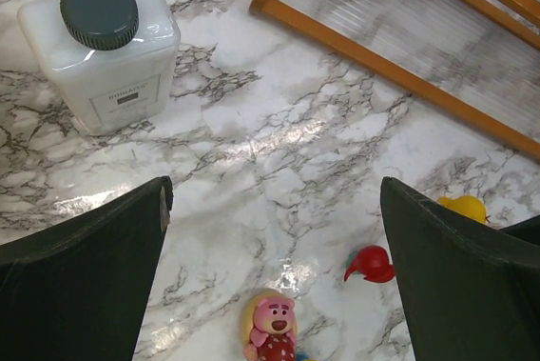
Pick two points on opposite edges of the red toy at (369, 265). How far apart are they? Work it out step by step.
Real size ≈ 3.3 cm
Endpoints: (369, 246), (369, 281)
Size in pixels = 281 − 246 = 35 px
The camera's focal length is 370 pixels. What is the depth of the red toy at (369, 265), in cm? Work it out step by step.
Distance = focal length × real size / size in pixels = 370 × 3.3 / 35 = 34.9 cm
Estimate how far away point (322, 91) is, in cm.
43.0
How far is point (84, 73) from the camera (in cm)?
19.7
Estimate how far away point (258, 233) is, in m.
0.374
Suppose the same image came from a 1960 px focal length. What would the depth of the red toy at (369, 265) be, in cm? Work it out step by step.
Distance = focal length × real size / size in pixels = 1960 × 3.3 / 35 = 184.8 cm
